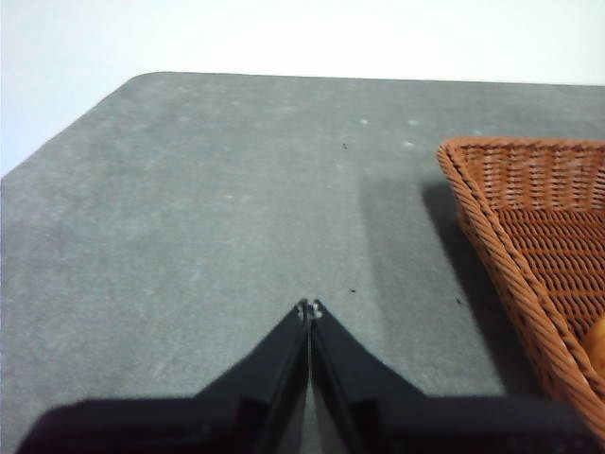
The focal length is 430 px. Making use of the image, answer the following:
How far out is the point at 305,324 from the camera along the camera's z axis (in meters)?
0.112

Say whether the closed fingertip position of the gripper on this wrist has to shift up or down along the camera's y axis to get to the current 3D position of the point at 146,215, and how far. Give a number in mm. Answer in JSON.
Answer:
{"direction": "up", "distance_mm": 38}

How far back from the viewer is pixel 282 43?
2.274 feet

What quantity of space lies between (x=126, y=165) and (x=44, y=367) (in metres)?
0.249

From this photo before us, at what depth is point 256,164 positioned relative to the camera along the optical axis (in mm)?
458

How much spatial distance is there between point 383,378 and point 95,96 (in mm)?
786

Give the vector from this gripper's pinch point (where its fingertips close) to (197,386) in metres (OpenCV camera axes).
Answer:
(-0.062, 0.061, 0.106)

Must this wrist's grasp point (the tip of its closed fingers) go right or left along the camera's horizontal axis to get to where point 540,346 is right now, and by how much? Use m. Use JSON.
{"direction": "right", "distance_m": 0.107}

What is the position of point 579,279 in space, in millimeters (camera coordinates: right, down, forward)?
(189, 36, 304)

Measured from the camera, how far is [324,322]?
0.114 metres

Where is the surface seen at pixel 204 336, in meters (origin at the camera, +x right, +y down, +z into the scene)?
(-0.065, 0.068, 0.267)

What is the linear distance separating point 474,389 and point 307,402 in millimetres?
94

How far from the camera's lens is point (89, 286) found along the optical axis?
301 mm

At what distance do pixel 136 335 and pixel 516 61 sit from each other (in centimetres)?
71.3

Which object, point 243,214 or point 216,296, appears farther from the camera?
point 243,214

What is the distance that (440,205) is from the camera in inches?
15.78

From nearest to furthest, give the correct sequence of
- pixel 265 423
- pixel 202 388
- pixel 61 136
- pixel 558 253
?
pixel 265 423, pixel 202 388, pixel 558 253, pixel 61 136

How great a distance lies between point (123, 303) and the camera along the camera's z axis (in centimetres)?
28.8

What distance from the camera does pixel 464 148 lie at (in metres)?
0.366

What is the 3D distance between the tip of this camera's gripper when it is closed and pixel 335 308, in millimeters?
160

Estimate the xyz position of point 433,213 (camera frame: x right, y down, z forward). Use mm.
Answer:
(112, -13, 390)

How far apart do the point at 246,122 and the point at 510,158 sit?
0.323 m

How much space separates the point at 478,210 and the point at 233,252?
0.593ft

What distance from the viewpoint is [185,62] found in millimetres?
705

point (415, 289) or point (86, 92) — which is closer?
point (415, 289)

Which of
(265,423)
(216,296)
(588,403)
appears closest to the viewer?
(265,423)

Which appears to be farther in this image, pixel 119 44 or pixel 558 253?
pixel 119 44
